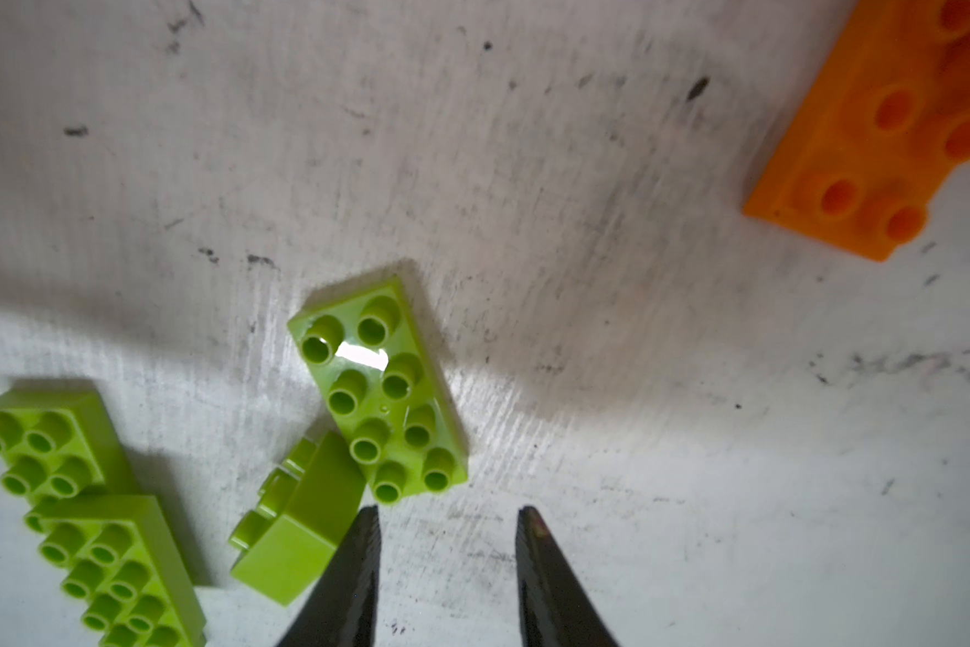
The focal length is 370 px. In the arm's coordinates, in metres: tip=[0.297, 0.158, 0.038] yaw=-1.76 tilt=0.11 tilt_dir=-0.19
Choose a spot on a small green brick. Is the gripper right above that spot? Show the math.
Small green brick: at (300, 536)
Going straight down, the gripper lands at: (451, 473)
Error right in the picture ≈ -0.040 m
Error up in the picture ≈ -0.004 m
Picture right, in the arm's axes = (cos(yaw), sin(yaw)) = (cos(-1.76), sin(-1.76)) = (-0.188, -0.982)
Picture up, in the arm's axes = (-sin(yaw), cos(yaw)) = (0.982, -0.188)
Move = error right * picture right + error up * picture up = -0.040 * (-0.188, -0.982) + (-0.004) * (0.982, -0.188) = (0.004, 0.040) m
Goal = tip + move = (0.297, 0.158) + (0.004, 0.040) = (0.301, 0.198) m
Length of the move = sqrt(0.004^2 + 0.040^2) = 0.040 m
Lined up (within 0.02 m)? 0.040 >= 0.02, so no
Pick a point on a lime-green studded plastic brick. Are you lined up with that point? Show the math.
Lime-green studded plastic brick: at (377, 387)
Going straight down, the gripper lands at: (451, 473)
Error right in the picture ≈ -0.022 m
Error up in the picture ≈ 0.027 m
Picture right, in the arm's axes = (cos(yaw), sin(yaw)) = (cos(-1.76), sin(-1.76)) = (-0.188, -0.982)
Picture up, in the arm's axes = (-sin(yaw), cos(yaw)) = (0.982, -0.188)
Move = error right * picture right + error up * picture up = -0.022 * (-0.188, -0.982) + 0.027 * (0.982, -0.188) = (0.031, 0.017) m
Goal = tip + move = (0.297, 0.158) + (0.031, 0.017) = (0.328, 0.175) m
Length of the move = sqrt(0.031^2 + 0.017^2) = 0.035 m
Lined up (within 0.02 m)? 0.035 >= 0.02, so no
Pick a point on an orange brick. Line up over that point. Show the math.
Orange brick: at (856, 141)
Going straight down, the gripper lands at: (451, 473)
Error right in the picture ≈ 0.087 m
Error up in the picture ≈ 0.087 m
Picture right, in the arm's axes = (cos(yaw), sin(yaw)) = (cos(-1.76), sin(-1.76)) = (-0.188, -0.982)
Picture up, in the arm's axes = (-sin(yaw), cos(yaw)) = (0.982, -0.188)
Move = error right * picture right + error up * picture up = 0.087 * (-0.188, -0.982) + 0.087 * (0.982, -0.188) = (0.069, -0.102) m
Goal = tip + move = (0.297, 0.158) + (0.069, -0.102) = (0.366, 0.056) m
Length of the move = sqrt(0.069^2 + (-0.102)^2) = 0.123 m
Already lined up (within 0.02 m)? 0.123 >= 0.02, so no
